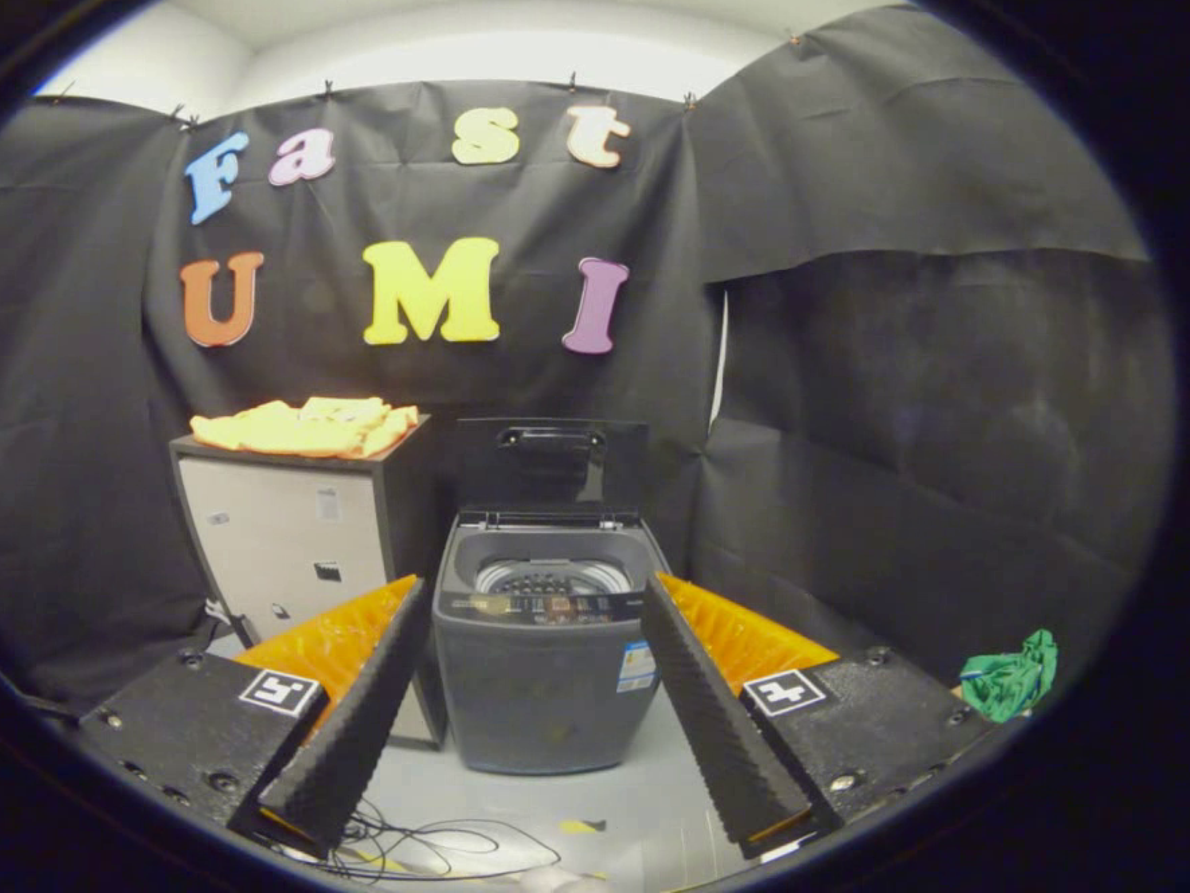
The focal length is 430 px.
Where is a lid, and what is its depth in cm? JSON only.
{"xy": [545, 467], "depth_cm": 78.7}
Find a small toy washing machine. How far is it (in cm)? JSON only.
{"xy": [551, 559], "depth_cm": 77.9}
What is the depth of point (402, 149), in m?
0.952
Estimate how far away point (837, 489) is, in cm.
70.7
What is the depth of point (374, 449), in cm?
58.4
